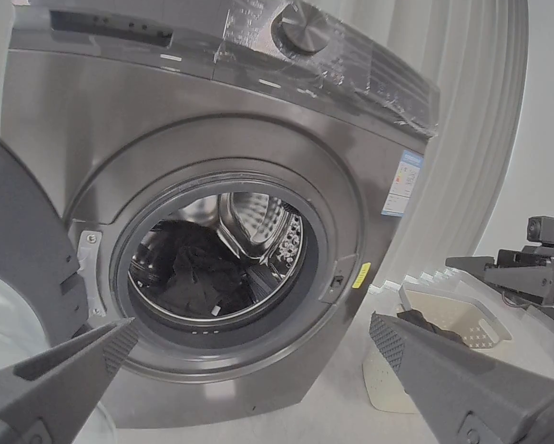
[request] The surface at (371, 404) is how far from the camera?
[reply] 682 mm
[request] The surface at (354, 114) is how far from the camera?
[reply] 289 mm
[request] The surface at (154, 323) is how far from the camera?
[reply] 357 mm
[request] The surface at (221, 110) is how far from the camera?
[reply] 230 mm
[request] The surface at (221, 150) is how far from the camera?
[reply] 256 mm
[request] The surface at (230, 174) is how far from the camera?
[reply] 269 mm
